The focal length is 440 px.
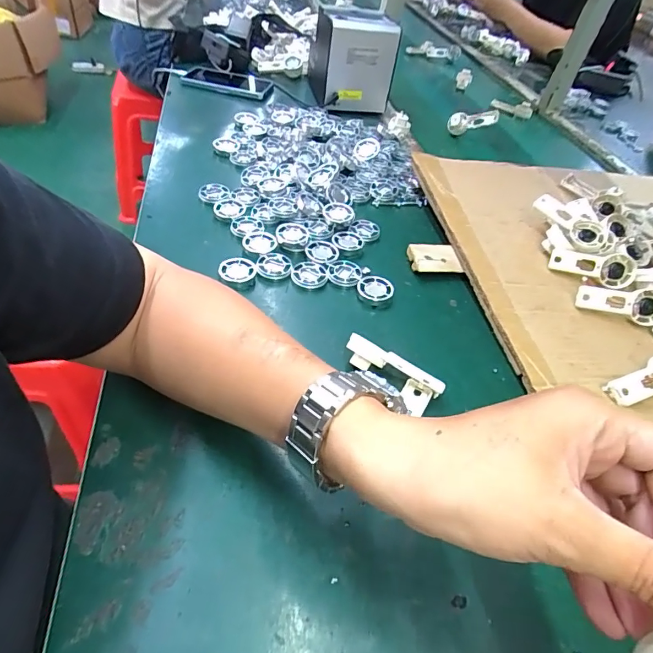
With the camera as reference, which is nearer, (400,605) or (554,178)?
(400,605)

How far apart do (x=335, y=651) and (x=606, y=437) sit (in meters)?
0.198

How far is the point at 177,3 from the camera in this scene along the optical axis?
1301mm

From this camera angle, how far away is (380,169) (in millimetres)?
663

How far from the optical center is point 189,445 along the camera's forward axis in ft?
1.110

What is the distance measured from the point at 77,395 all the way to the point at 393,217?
21.51 inches

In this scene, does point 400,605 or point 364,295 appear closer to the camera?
point 400,605

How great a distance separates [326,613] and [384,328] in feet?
0.872

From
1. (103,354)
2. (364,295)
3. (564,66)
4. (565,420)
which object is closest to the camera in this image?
(565,420)

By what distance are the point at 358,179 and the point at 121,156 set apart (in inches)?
50.90

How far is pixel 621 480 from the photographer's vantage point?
7.62 inches

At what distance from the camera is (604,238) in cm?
52.9

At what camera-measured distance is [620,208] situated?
0.587 m

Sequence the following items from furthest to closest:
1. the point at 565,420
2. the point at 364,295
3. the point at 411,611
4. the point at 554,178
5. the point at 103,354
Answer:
the point at 554,178, the point at 364,295, the point at 103,354, the point at 411,611, the point at 565,420

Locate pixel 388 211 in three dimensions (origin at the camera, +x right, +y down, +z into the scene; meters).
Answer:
(0.087, -0.161, 0.620)

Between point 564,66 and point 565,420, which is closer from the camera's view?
point 565,420

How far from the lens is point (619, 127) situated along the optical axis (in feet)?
3.453

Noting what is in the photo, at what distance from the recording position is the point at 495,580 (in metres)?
0.292

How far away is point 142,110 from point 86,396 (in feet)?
3.652

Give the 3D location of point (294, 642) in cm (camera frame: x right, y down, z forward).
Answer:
(-1.9, 18.7, 26.0)

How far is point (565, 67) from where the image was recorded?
3.340 feet

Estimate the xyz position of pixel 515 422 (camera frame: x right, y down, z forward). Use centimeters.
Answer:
(7.9, 4.0, 18.4)

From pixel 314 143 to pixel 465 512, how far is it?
62.8 cm
